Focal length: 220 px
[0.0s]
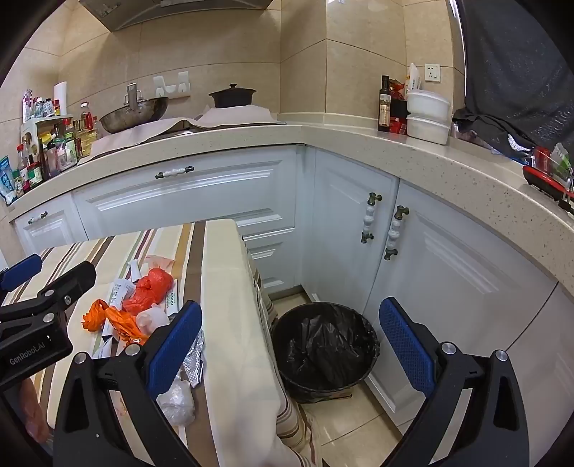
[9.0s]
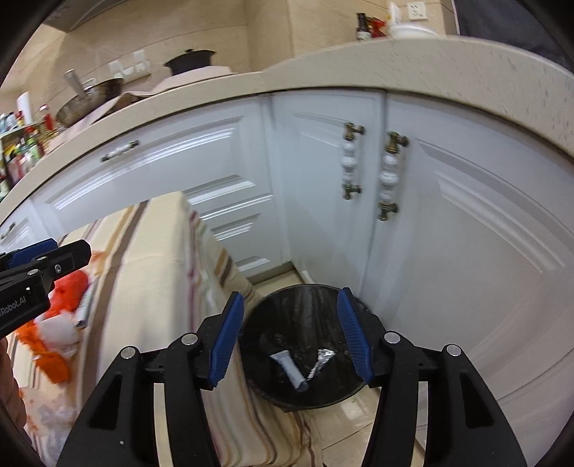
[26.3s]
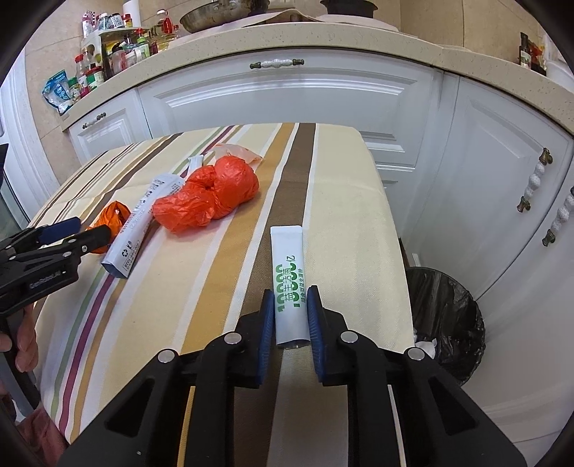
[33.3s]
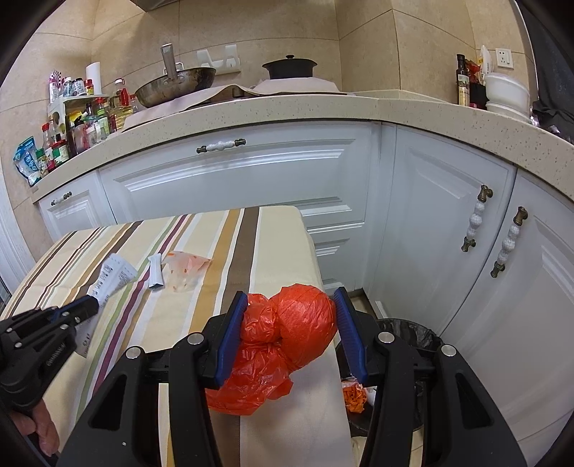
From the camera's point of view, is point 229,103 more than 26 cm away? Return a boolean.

True

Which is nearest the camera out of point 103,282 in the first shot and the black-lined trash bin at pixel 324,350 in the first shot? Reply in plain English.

It's point 103,282 in the first shot.

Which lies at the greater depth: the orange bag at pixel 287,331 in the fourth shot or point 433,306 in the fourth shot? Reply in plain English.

Probably point 433,306 in the fourth shot.

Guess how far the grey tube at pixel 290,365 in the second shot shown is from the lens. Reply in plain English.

It's about 40.8 cm away.

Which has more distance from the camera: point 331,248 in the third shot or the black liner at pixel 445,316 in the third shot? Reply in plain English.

The black liner at pixel 445,316 in the third shot.

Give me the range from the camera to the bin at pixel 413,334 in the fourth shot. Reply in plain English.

The camera is 41.1 cm from the bin at pixel 413,334 in the fourth shot.

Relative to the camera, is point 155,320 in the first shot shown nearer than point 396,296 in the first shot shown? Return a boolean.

True

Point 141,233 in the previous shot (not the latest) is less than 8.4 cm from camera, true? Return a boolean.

False

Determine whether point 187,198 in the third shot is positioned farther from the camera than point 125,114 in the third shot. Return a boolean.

False

